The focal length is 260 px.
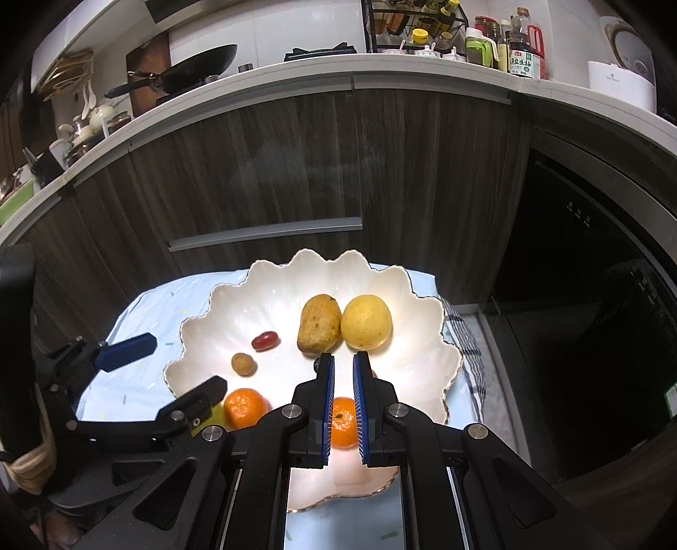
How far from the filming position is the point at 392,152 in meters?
0.496

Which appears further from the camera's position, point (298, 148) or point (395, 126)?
point (298, 148)

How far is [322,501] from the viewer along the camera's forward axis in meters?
0.135

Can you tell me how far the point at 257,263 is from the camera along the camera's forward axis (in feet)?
1.040

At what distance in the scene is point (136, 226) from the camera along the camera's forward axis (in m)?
0.599

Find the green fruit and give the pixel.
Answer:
(216,417)

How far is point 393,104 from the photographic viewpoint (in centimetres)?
42.0

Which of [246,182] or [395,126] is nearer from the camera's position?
[395,126]

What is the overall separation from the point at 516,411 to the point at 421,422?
73.4 centimetres

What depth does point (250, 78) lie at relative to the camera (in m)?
0.357

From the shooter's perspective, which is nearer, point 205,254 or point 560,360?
point 560,360

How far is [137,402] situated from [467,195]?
2.497 ft

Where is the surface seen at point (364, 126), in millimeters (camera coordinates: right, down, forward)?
(47, -340, 458)

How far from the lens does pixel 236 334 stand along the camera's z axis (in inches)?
11.68

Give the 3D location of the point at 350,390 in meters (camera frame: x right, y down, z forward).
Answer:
(0.008, 0.100, 0.252)

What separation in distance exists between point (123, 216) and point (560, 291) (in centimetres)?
116.1

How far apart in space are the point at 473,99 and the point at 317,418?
61.6 cm

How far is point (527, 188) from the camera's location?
17.94 inches
